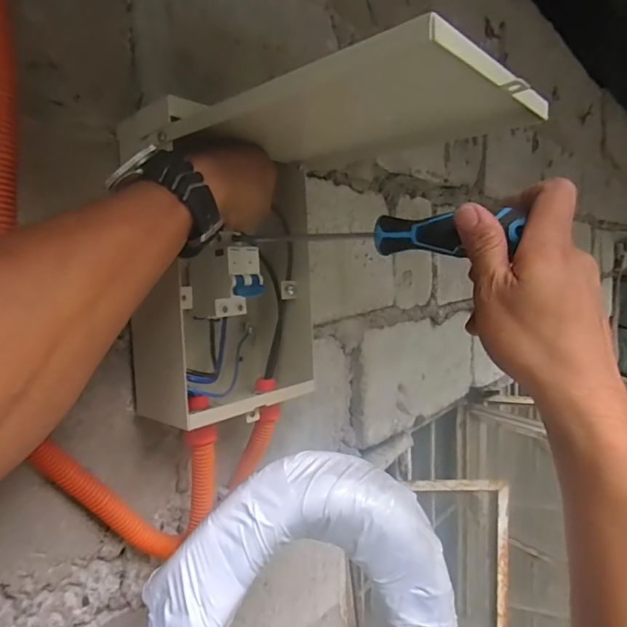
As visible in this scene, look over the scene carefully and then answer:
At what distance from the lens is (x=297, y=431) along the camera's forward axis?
594mm

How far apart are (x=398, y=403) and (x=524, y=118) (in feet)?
1.81

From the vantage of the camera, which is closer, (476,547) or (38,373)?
(38,373)

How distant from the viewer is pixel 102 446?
400 millimetres

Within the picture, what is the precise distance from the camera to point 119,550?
0.42m

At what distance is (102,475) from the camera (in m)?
0.40

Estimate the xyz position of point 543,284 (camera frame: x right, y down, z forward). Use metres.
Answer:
(0.125, -0.016, 0.251)

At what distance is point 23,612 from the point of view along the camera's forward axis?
14.16 inches

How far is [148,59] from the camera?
42.0cm

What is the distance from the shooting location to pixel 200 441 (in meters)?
0.40

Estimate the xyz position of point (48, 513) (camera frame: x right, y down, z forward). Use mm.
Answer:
(-211, 160, 367)

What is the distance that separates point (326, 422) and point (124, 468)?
0.29 m

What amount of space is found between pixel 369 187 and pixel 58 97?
0.41m

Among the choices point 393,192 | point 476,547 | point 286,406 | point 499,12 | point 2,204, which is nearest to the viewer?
point 2,204

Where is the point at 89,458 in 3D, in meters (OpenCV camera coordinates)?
(-0.191, 0.123, 0.392)

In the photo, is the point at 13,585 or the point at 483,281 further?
the point at 13,585

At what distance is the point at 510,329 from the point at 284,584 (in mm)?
496

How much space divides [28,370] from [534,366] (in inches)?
9.68

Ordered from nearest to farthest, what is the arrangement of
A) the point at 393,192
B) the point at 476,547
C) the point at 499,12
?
the point at 393,192 < the point at 476,547 < the point at 499,12

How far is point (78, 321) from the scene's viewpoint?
0.731 ft

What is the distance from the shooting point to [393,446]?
82.1cm

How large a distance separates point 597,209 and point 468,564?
1779 millimetres
